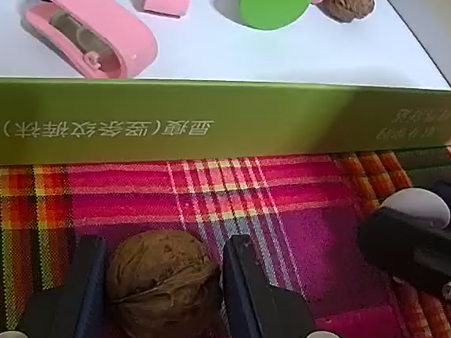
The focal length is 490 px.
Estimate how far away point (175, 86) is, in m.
0.125
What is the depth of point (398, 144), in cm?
17.9
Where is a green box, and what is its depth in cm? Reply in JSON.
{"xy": [55, 118], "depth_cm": 12.5}
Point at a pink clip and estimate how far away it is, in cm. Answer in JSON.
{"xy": [86, 24], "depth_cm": 15.2}
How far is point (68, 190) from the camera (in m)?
0.138
